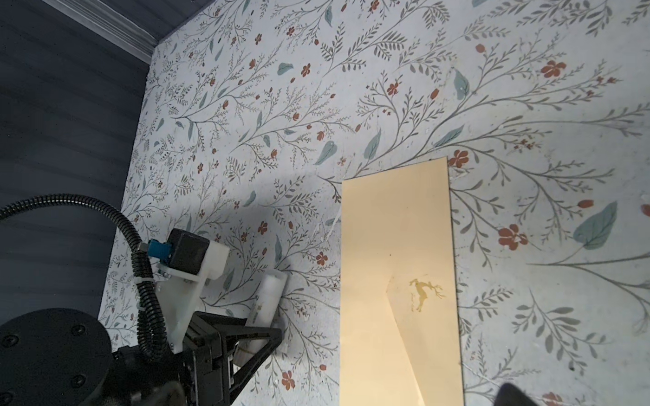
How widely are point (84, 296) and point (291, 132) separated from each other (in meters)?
0.613

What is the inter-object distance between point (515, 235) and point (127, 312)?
2.028ft

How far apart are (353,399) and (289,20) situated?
0.464m

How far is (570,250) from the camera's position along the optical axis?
202 mm

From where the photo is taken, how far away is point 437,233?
259mm

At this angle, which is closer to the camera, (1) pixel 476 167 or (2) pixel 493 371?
(2) pixel 493 371

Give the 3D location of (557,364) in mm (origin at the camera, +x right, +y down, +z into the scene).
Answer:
(152, 99, 191)

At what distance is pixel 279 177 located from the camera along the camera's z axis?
403 mm

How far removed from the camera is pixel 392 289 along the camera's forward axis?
0.265 meters

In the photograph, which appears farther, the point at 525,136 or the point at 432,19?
the point at 432,19

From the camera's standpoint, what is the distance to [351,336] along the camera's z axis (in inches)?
11.18

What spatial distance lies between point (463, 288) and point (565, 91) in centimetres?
15.8

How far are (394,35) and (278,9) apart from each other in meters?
0.233

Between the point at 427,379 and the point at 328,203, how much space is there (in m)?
0.186

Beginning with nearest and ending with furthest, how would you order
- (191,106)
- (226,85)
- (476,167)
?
(476,167), (226,85), (191,106)

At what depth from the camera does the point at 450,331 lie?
23.1 centimetres

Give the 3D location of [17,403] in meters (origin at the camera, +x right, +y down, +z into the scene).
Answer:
(-0.149, 0.092, 0.153)

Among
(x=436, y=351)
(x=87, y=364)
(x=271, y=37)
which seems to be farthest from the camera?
(x=271, y=37)

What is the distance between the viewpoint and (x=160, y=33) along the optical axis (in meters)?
0.812

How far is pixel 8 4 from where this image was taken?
64.8 cm

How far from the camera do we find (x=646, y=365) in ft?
0.547

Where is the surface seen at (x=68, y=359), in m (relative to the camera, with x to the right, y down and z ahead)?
(-0.139, 0.080, 0.172)

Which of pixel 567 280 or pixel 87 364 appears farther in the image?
pixel 567 280
